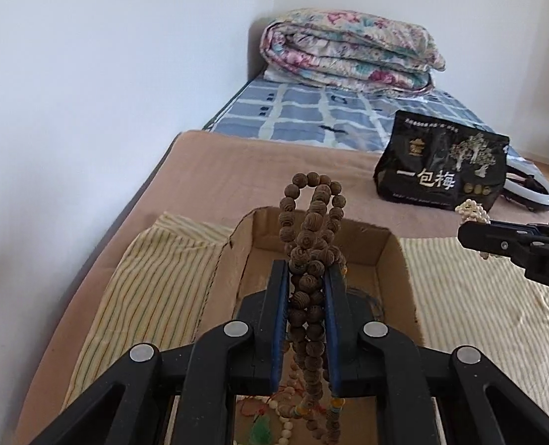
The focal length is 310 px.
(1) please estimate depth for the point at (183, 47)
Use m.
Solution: 0.506
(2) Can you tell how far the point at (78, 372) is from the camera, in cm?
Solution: 22.2
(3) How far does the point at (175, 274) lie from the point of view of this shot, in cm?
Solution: 33.0
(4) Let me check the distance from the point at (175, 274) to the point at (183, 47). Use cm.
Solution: 43.8
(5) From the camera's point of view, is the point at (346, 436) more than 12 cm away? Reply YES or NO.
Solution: YES.
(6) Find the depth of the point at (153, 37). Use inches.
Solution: 15.5
